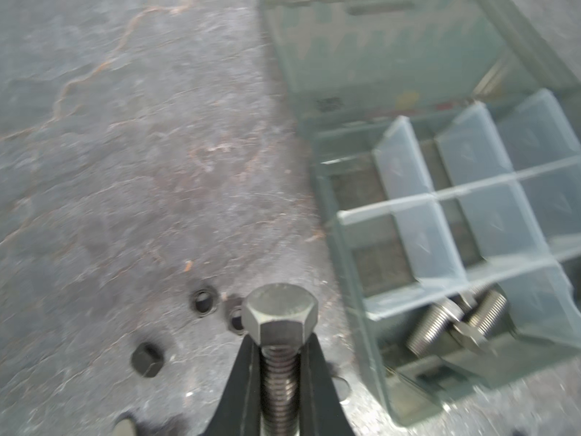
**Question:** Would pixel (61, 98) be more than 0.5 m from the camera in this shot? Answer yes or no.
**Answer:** no

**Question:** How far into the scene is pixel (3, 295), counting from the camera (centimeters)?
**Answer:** 18.2

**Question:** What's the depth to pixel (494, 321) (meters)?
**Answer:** 0.211

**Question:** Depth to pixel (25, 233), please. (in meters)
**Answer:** 0.193

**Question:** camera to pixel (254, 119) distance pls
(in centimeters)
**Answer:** 24.4

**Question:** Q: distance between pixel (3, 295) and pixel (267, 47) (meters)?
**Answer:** 0.318

